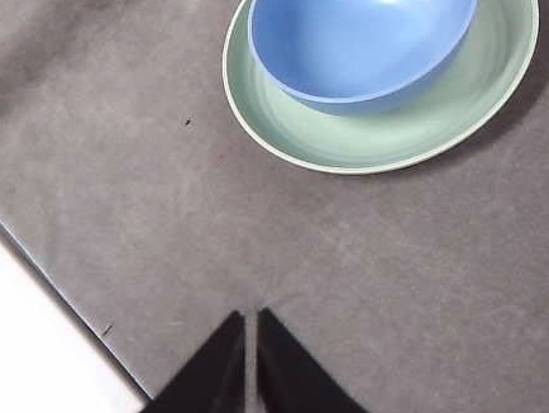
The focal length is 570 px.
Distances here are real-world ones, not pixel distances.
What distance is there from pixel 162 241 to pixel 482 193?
20.7cm

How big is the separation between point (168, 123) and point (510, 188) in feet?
0.787

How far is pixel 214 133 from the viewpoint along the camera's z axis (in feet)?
1.351

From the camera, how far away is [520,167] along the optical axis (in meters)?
0.333

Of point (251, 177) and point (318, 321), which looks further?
point (251, 177)

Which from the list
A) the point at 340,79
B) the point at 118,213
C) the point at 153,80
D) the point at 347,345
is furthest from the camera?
the point at 153,80

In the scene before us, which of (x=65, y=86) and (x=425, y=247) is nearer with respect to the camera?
(x=425, y=247)

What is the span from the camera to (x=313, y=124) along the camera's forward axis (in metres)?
0.384

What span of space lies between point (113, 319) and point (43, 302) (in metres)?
0.060

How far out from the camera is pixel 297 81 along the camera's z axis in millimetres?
372

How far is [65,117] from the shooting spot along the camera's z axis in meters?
0.462

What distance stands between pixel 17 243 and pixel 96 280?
0.093 metres

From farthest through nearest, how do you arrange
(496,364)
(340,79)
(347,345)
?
(340,79)
(347,345)
(496,364)

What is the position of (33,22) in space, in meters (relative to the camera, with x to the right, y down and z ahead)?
(-0.224, -0.171, 0.518)

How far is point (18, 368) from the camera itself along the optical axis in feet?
1.273

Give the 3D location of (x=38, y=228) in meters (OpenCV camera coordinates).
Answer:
(-0.180, 0.017, 0.428)

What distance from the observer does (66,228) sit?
16.52 inches

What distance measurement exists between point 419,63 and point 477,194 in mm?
94

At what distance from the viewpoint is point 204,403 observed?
8.4 cm

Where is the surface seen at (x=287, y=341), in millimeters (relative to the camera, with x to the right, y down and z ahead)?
(2, 24, 104)

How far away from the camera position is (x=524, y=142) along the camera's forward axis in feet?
1.107

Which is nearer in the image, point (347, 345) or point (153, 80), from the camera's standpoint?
point (347, 345)

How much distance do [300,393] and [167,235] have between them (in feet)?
1.031
